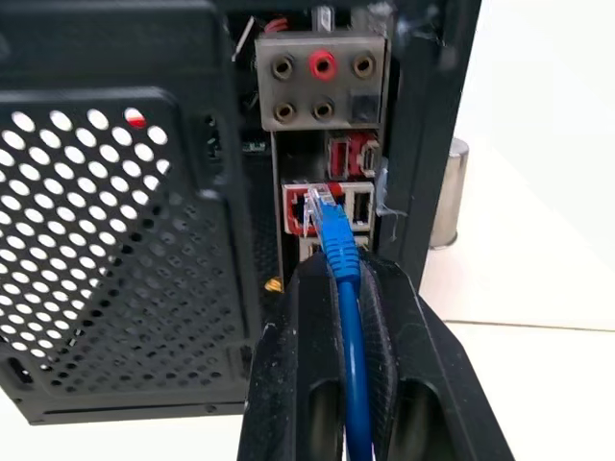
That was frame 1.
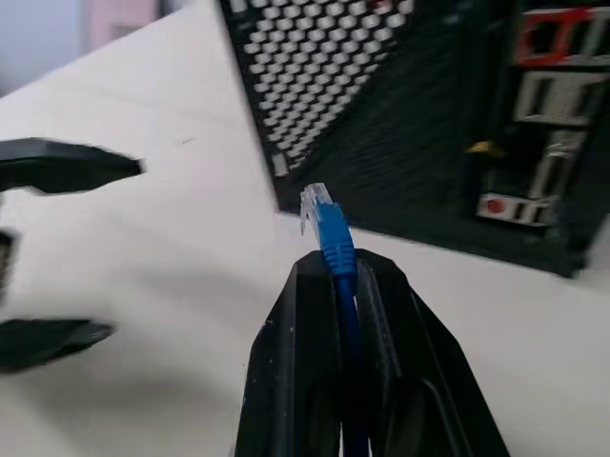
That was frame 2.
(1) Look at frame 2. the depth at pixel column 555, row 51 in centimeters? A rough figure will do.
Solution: About 14 centimeters from the camera.
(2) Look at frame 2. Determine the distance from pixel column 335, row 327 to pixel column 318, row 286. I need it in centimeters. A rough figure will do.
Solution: I'd say 1 centimeter.
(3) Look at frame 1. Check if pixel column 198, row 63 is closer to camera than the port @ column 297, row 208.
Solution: yes
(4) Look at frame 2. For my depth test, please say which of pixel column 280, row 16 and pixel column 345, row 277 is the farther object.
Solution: Pixel column 280, row 16 is the more distant one.
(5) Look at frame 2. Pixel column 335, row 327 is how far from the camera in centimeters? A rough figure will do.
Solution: It's roughly 7 centimeters from the lens.
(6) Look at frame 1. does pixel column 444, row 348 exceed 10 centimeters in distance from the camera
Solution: no
